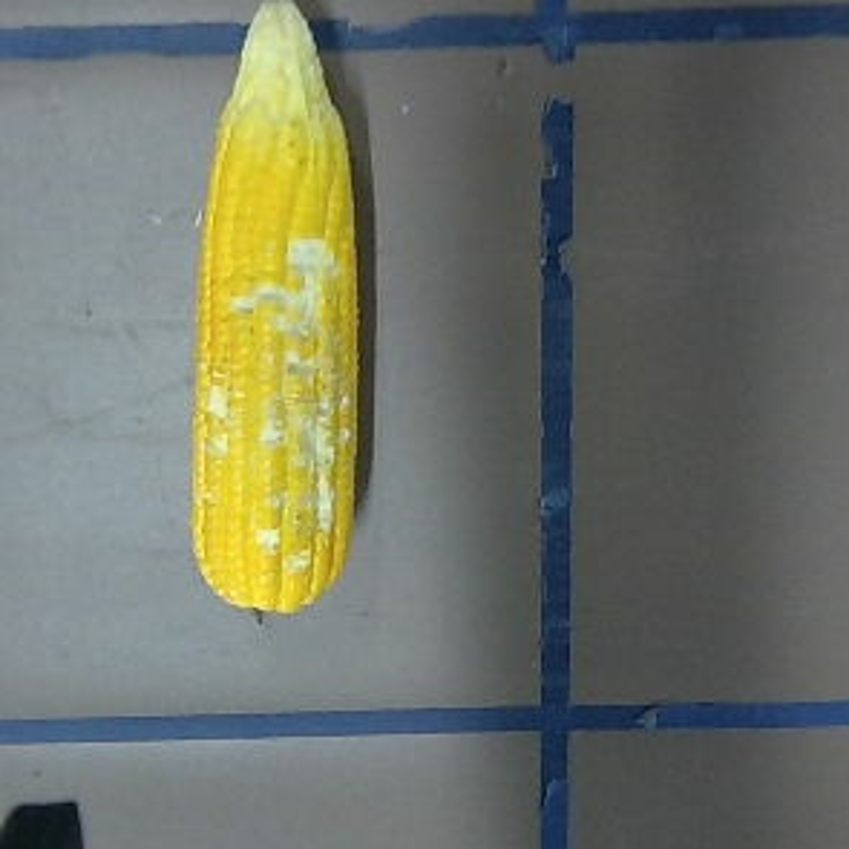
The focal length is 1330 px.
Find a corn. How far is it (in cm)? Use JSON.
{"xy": [274, 315], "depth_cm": 38.2}
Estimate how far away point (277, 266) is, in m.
0.380
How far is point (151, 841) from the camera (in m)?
0.484
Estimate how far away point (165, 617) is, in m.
0.460
